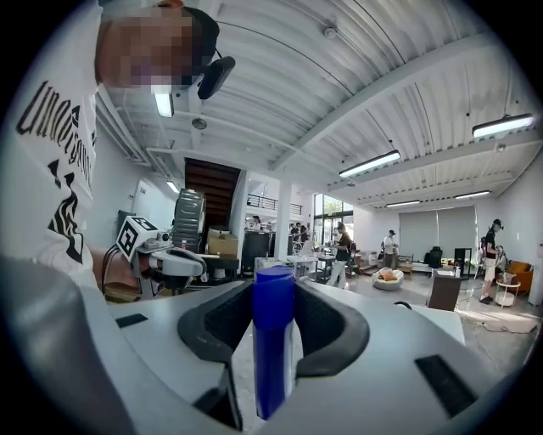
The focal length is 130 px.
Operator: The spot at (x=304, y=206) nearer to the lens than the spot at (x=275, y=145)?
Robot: no
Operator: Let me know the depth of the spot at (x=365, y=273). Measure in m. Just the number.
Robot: 3.9
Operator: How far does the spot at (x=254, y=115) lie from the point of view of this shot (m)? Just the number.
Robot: 1.5
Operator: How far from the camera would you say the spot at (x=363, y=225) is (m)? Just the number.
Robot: 5.4
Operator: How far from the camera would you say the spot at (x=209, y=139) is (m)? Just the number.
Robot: 2.0
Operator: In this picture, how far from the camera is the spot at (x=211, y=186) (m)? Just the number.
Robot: 3.2
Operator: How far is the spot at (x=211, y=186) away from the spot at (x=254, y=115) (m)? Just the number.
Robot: 2.2
